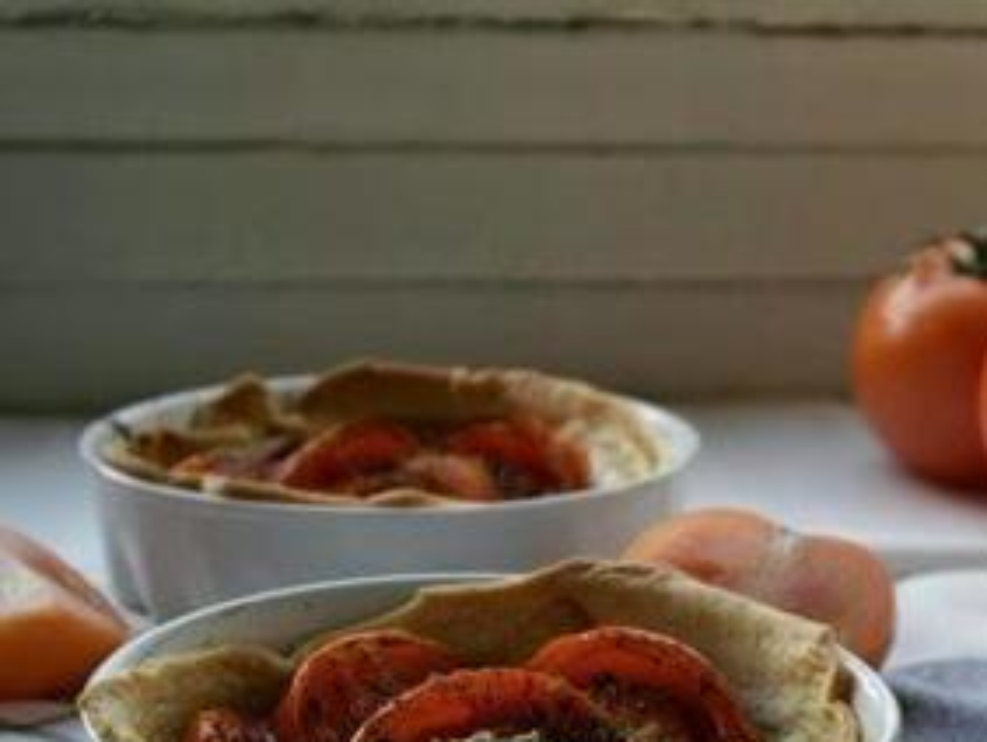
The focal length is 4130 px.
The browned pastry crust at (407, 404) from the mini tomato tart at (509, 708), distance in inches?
approximately 7.9 inches
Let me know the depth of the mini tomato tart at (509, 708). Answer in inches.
approximately 27.6 inches
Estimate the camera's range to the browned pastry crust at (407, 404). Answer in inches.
approximately 35.0 inches
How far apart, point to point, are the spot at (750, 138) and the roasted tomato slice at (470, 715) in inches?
approximately 13.8 inches
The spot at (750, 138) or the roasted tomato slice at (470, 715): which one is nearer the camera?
the roasted tomato slice at (470, 715)
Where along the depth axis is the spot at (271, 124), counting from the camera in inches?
approximately 39.0 inches
